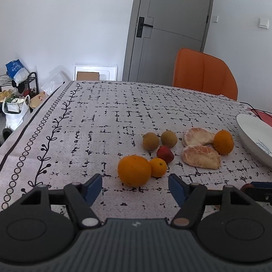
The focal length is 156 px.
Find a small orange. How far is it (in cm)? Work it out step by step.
Position in the image: (159, 167)
Opposite edges: (157, 157), (160, 177)
Span in the image = √((160 - 157)² + (177 - 157)²) = 20 px
Actual span ≈ 2.5 cm
Distance from the camera = focal length × actual span / span in the image = 156 × 2.5 / 20 = 19.5 cm
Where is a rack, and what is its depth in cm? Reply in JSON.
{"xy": [32, 79], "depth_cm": 129.7}
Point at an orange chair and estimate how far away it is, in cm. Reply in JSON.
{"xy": [205, 73], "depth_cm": 76.4}
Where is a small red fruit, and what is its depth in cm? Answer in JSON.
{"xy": [165, 154], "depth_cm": 20.5}
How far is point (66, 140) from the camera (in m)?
0.22
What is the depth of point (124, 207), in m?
0.15
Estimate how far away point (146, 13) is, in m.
1.18
